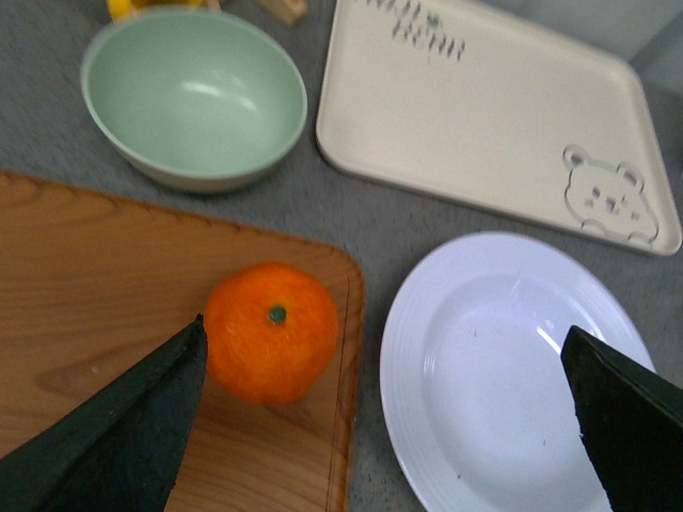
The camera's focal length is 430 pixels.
the spot at pixel column 263, row 189 distance from lens	32.0 cm
camera-nearest of the spot at pixel column 114, row 126 and the spot at pixel column 407, row 222	The spot at pixel column 114, row 126
straight-line distance the spot at pixel column 263, row 189 to the spot at pixel column 263, row 54	9.7 cm
deeper of the spot at pixel column 147, row 448 and the spot at pixel column 653, row 149	The spot at pixel column 653, row 149
farther from viewpoint the spot at pixel column 329, row 336 vs the spot at pixel column 263, row 54	The spot at pixel column 263, row 54
